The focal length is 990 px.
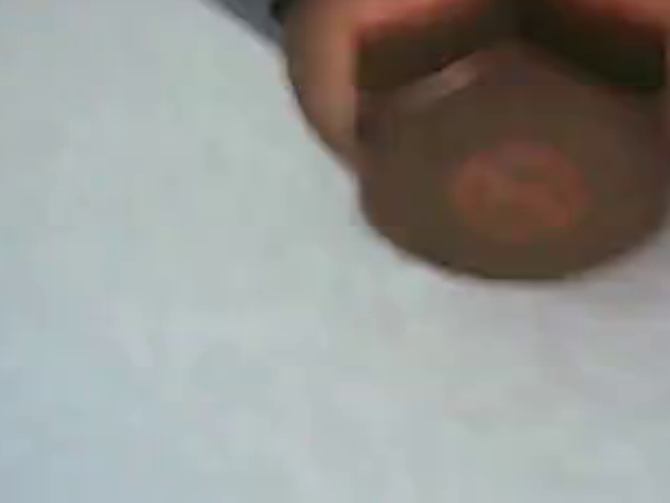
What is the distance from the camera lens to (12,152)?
0.110 metres

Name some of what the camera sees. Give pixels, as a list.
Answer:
- copper bolt [510,102]

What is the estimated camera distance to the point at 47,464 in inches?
5.05

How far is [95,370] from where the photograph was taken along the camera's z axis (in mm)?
126

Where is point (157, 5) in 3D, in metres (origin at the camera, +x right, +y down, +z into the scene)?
(-0.020, -0.027, 0.111)

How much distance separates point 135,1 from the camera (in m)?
0.110

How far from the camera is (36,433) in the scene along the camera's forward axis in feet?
0.412

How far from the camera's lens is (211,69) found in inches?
4.61

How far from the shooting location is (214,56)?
0.383 feet

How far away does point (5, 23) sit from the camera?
10.5 centimetres

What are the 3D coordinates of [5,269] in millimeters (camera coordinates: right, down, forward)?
(-39, 2, 115)
